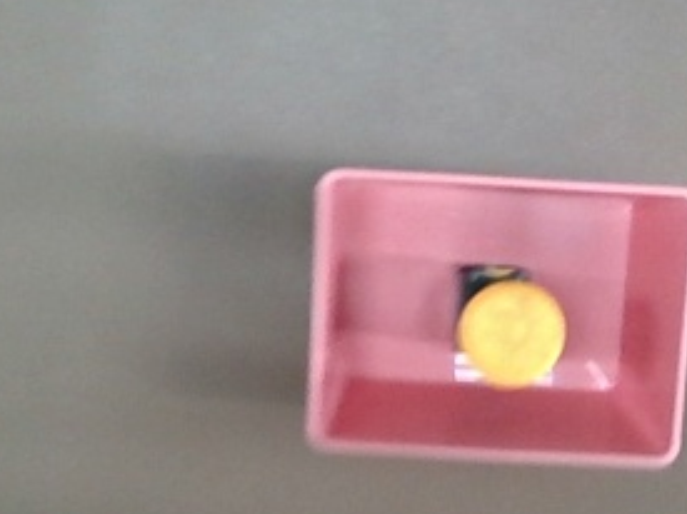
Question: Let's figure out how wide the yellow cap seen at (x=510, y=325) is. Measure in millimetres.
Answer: Approx. 38 mm.

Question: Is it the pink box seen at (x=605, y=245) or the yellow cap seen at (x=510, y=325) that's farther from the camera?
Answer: The pink box.

